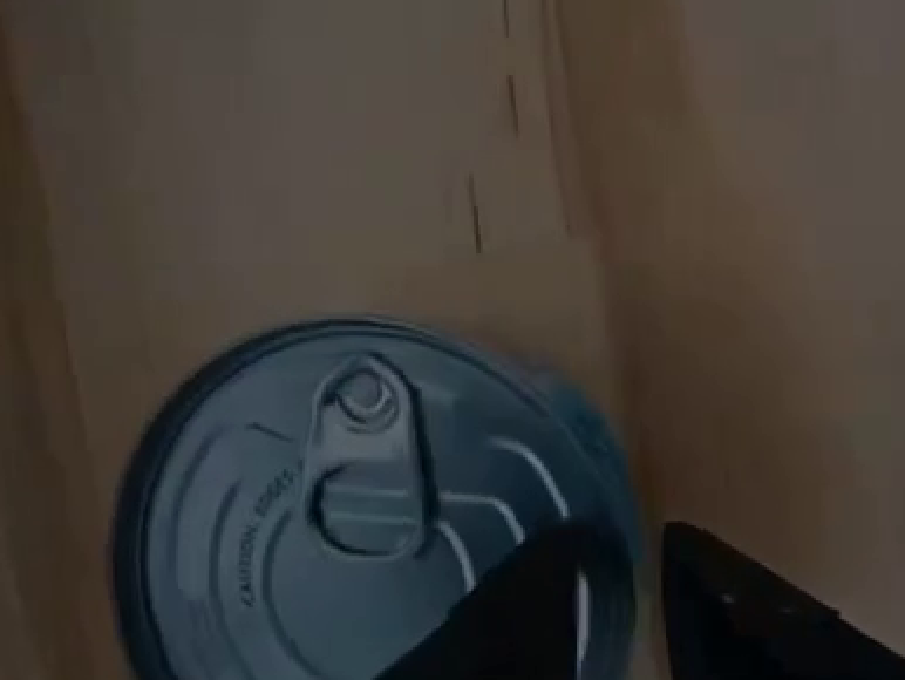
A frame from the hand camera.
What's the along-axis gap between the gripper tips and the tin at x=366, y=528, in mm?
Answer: 5 mm.
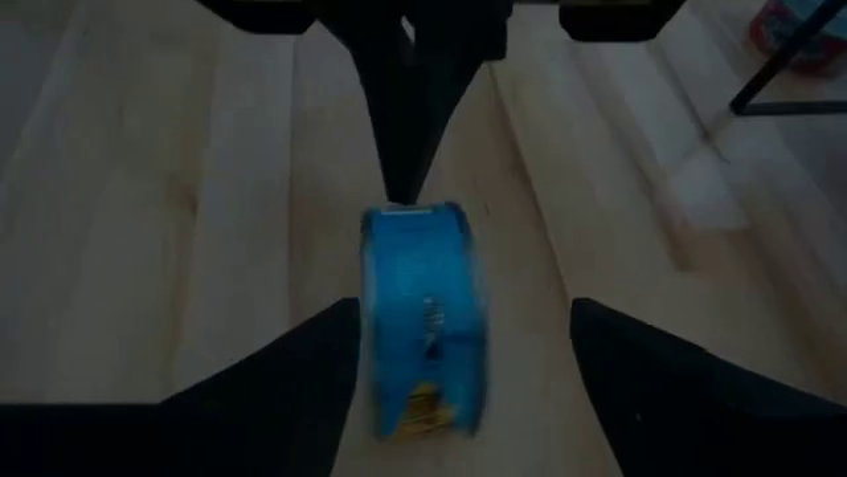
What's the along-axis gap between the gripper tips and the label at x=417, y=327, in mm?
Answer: 7 mm.
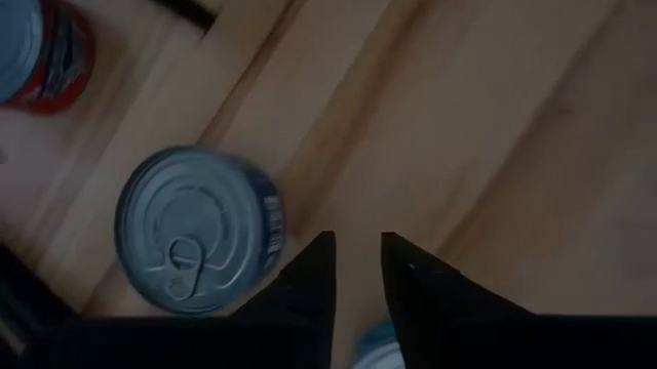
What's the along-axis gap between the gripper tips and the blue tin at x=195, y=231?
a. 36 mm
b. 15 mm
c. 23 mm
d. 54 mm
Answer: d. 54 mm
